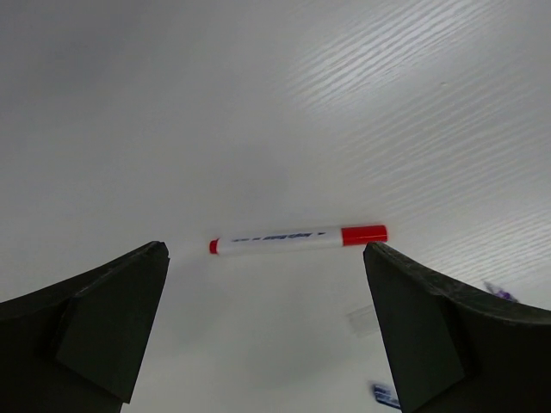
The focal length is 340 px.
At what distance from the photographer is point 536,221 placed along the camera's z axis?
21.5 cm

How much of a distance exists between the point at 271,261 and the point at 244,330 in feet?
0.191

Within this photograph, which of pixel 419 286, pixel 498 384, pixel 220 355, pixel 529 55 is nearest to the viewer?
pixel 498 384

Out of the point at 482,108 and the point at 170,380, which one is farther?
the point at 170,380

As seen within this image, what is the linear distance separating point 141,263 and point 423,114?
0.614 feet

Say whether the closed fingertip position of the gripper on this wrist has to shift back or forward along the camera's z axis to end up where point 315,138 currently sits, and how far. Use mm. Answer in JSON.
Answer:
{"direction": "forward", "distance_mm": 74}

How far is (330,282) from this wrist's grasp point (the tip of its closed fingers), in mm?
103

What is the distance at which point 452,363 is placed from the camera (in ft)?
0.251

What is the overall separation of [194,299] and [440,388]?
0.650 ft

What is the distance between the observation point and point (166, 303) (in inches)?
9.99

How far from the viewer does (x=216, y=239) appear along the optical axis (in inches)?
9.51

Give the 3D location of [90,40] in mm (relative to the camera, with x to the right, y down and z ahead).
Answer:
(-129, -118, 230)

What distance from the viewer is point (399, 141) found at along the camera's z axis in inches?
8.56

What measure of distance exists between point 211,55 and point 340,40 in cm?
8.5

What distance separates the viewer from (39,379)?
7.2 centimetres

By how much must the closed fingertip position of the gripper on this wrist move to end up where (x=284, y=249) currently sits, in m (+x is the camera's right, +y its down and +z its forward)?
(0.010, 0.010, 0.087)

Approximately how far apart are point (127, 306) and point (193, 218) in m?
0.132

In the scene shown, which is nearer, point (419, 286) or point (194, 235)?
point (419, 286)

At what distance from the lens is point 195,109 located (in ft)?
0.752

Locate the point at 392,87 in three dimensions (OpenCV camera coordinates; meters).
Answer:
(0.073, -0.079, 0.213)

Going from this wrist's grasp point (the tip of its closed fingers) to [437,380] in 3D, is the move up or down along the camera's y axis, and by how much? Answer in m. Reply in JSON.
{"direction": "down", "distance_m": 0.026}

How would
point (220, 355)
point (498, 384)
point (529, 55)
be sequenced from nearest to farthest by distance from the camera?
point (498, 384)
point (529, 55)
point (220, 355)

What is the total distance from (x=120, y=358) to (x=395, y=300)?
3.64 inches

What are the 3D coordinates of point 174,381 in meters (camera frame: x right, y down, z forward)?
(-0.082, 0.134, 0.263)

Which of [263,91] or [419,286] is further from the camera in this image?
[263,91]

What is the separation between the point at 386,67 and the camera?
0.695 ft

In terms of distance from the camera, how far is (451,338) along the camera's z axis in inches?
3.02
